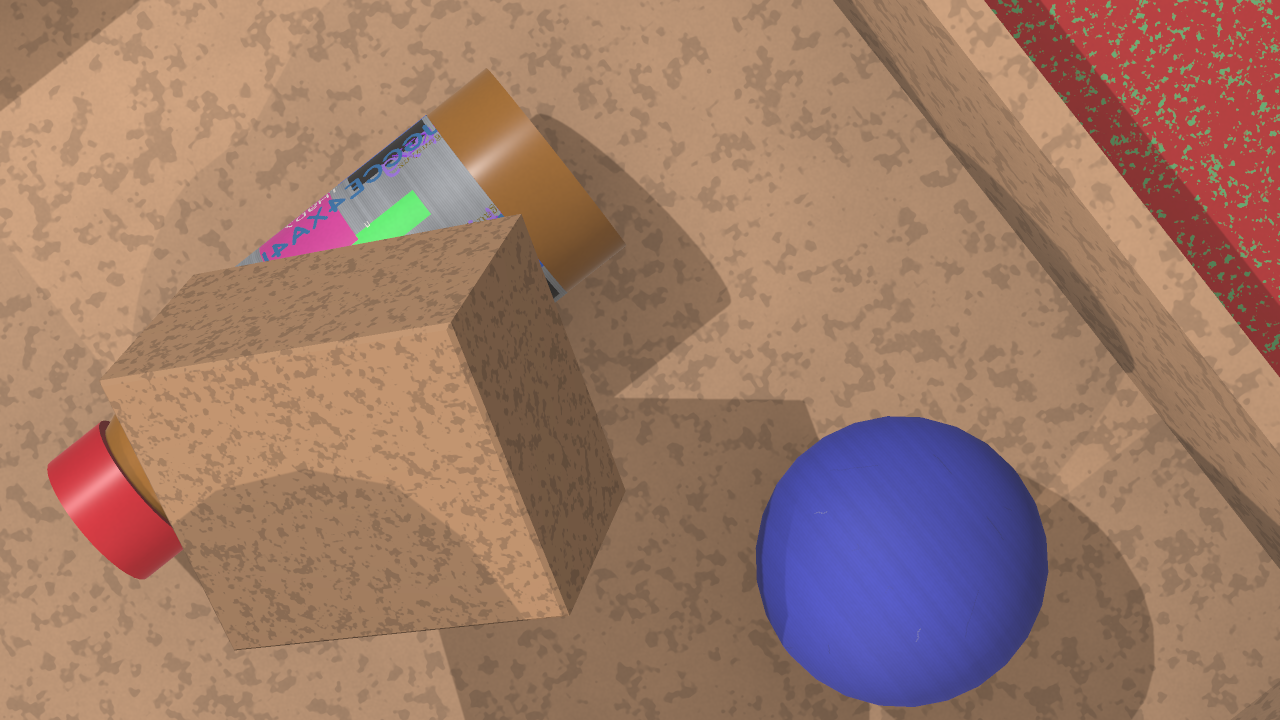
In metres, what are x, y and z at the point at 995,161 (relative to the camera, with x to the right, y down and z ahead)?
(0.069, -0.038, 0.390)

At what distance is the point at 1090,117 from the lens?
16.73 inches

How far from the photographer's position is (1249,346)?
351mm

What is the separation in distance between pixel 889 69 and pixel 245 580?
17.0cm

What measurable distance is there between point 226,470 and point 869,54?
165mm

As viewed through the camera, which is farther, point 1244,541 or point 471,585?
point 1244,541

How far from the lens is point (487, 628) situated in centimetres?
42.4

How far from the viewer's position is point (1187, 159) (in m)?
0.42

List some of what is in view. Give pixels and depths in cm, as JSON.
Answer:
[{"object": "ball", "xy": [901, 561], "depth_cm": 36.8}]

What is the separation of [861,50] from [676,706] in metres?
0.14

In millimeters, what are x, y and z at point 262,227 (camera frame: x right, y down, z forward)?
(-79, -28, 422)

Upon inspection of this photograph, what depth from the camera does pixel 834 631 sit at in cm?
37.5

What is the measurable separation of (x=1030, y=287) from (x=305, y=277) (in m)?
0.16

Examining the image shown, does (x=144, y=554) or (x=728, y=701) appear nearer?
(x=144, y=554)

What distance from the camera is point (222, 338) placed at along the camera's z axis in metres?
0.34

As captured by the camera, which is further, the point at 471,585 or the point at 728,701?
the point at 728,701

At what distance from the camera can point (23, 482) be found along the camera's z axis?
16.68 inches

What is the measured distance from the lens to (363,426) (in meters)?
0.33
